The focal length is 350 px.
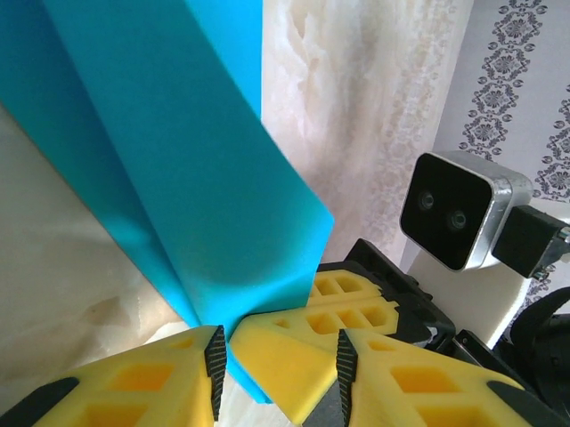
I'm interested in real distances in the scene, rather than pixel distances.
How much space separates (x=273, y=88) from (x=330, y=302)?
84 mm

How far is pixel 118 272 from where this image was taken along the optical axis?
0.09m

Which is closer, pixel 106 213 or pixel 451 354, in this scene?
pixel 106 213

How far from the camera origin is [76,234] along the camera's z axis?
7.5 cm

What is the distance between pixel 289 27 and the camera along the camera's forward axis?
0.12 m

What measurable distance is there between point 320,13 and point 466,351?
0.498 ft

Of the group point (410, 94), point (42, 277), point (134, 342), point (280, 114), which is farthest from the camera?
point (410, 94)

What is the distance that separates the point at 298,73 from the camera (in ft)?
0.46

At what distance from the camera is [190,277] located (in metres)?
0.10

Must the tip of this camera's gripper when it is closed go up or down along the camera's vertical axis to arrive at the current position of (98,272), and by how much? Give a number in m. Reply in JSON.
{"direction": "up", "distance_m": 0.021}

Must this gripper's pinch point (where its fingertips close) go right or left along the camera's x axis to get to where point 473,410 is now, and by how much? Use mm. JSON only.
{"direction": "right", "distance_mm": 32}

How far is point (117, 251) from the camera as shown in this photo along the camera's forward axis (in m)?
0.09

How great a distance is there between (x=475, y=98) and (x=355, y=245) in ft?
1.95

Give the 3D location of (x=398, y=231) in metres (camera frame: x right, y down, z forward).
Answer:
(0.169, 0.022, 0.496)

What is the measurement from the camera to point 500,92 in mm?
619

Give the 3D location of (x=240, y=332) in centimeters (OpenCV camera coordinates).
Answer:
(-1.4, 4.1, 12.3)

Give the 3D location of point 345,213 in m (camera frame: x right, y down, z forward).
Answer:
(0.046, -0.002, 0.246)

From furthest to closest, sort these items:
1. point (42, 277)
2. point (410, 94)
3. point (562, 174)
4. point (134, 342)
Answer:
point (562, 174) → point (410, 94) → point (134, 342) → point (42, 277)

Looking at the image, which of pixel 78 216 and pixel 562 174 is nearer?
pixel 78 216

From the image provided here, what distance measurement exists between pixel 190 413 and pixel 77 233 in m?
0.04

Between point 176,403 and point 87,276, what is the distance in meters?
0.04

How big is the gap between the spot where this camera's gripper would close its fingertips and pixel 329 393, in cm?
3.9

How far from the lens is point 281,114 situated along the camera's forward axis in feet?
0.45

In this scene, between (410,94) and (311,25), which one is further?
(410,94)

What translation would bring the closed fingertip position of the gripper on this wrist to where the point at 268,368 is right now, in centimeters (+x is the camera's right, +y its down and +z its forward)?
(-0.4, 1.8, 2.6)

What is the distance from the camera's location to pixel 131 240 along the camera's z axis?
88 millimetres
